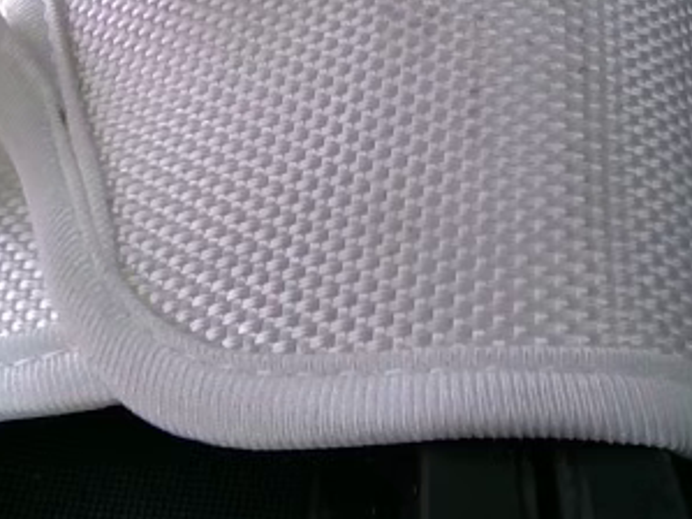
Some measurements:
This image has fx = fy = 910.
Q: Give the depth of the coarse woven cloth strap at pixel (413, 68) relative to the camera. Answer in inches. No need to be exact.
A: approx. 3 in
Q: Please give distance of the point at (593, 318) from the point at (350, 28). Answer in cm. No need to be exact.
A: approx. 3 cm
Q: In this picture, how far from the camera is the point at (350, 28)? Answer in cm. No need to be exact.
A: approx. 8 cm
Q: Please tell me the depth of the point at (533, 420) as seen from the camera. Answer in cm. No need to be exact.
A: approx. 6 cm
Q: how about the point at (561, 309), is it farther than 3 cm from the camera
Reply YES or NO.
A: YES
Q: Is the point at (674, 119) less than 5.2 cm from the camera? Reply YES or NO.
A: NO
